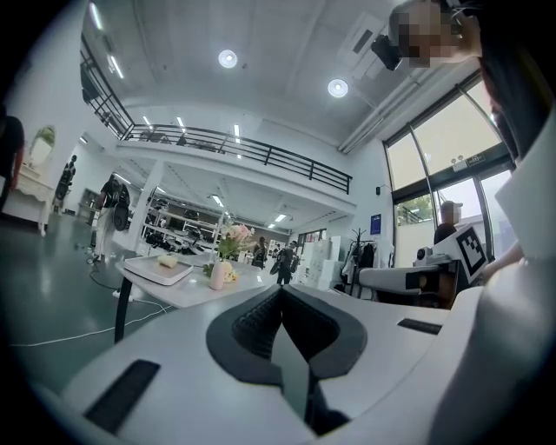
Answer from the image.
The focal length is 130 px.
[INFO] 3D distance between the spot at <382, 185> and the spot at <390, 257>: 1.61 m
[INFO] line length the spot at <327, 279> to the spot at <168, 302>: 3.23 m
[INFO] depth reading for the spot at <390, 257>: 1.83 m
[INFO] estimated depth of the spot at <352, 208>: 3.23 m
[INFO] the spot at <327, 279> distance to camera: 2.90 m
